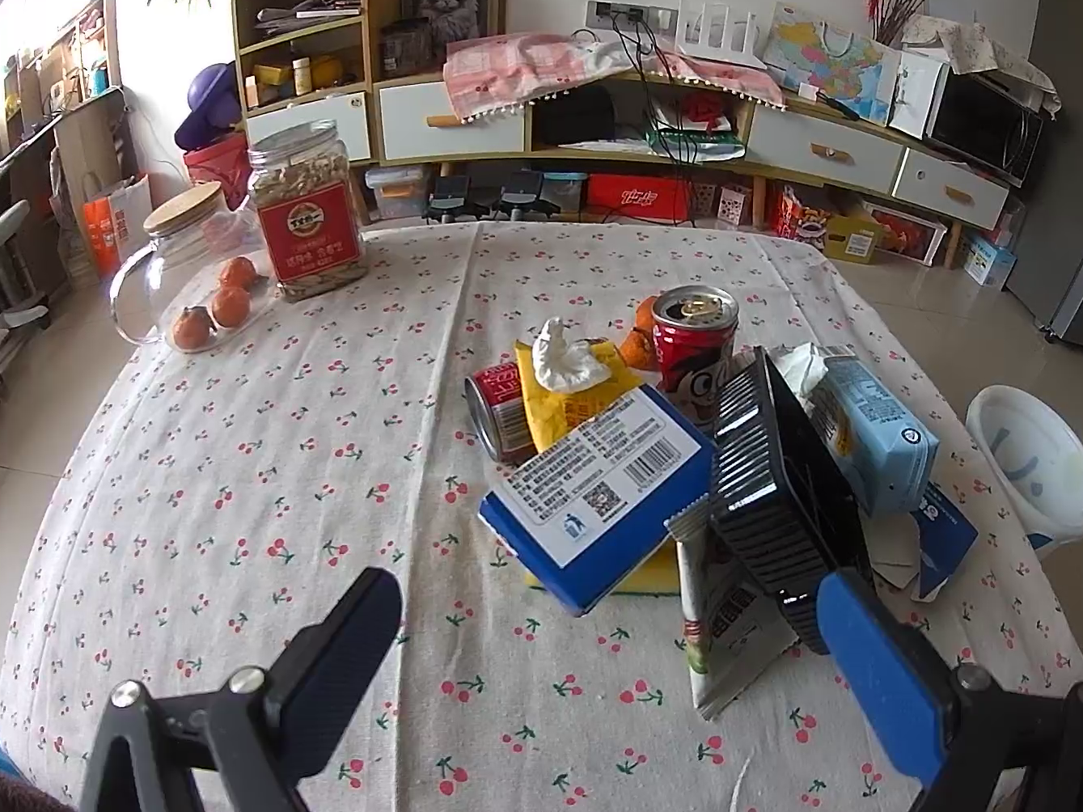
1. Which of these is tinier in real life, the crumpled tissue or the blue box at 597,492?
A) the blue box
B) the crumpled tissue
B
2. I need the image direction: is the crumpled tissue up or down from the black plastic tray at 779,492 in this shot?
A) down
B) up
B
3. Does the black plastic tray at 779,492 have to move farther from or closer to the camera to get to the pale blue carton at 876,435?
A) closer
B) farther
B
